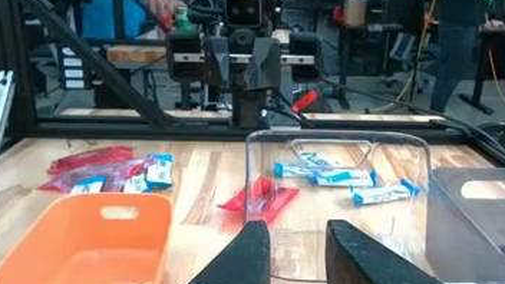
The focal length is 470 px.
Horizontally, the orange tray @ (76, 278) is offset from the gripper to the left.
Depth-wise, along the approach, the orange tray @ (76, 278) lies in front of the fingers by 23.5 cm.
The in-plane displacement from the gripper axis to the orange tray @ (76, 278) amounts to 16.8 cm left and 16.8 cm down.
